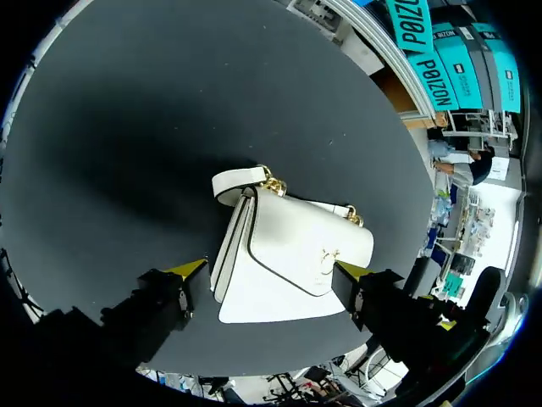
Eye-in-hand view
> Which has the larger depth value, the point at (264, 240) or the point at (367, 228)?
the point at (367, 228)
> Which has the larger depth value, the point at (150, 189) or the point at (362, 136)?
the point at (362, 136)
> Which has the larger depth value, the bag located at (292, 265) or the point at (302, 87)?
the point at (302, 87)
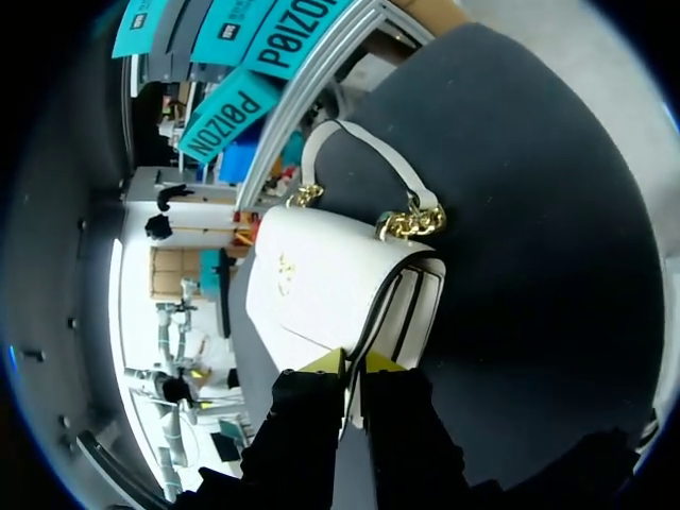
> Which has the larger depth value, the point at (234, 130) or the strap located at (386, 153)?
the point at (234, 130)
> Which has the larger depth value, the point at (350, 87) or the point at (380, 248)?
the point at (350, 87)
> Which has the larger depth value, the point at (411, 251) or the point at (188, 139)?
the point at (188, 139)
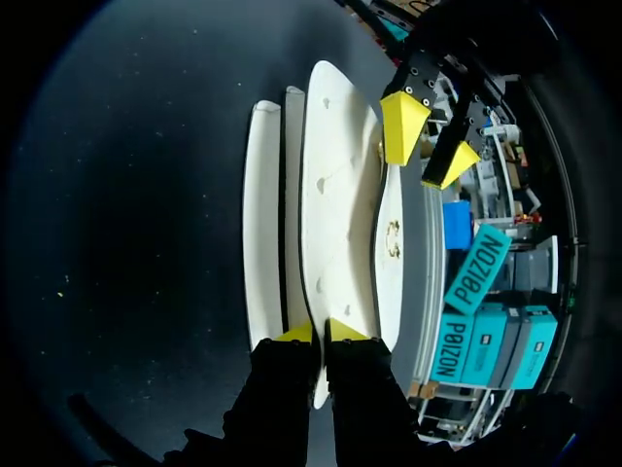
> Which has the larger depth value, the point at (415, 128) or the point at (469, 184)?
the point at (469, 184)
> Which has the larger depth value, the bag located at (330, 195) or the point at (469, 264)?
the point at (469, 264)
